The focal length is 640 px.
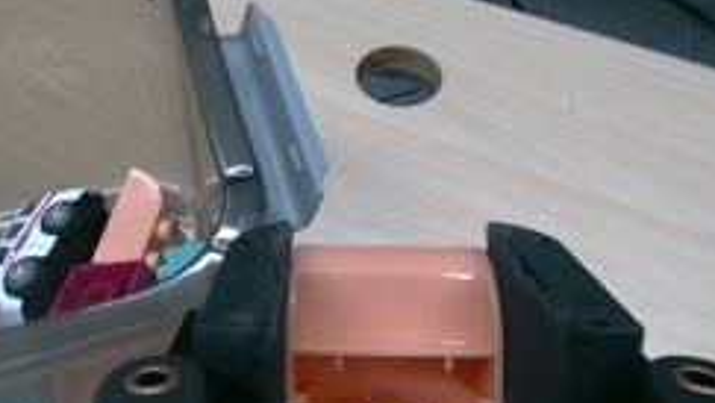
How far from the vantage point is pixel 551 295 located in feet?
0.259

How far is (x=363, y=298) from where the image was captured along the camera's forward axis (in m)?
0.089

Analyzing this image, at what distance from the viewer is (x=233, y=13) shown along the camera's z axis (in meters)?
0.400

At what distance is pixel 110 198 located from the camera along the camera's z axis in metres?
0.308

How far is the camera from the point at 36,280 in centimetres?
23.5

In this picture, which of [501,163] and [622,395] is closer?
[622,395]

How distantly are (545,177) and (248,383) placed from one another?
0.940 feet

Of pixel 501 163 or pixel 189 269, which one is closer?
pixel 189 269

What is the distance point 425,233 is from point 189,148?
0.117m

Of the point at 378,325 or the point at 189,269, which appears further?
the point at 189,269

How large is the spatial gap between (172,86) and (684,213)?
0.829ft

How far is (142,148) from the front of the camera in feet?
0.993

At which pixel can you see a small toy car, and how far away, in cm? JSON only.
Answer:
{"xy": [42, 248], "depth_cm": 24.3}

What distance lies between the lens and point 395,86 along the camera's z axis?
0.388 metres

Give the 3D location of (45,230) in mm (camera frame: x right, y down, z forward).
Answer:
(-124, 12, 248)

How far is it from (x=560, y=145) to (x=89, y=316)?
0.273m

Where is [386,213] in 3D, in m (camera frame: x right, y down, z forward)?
(0.014, 0.006, 0.317)

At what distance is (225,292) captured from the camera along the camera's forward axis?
78 millimetres
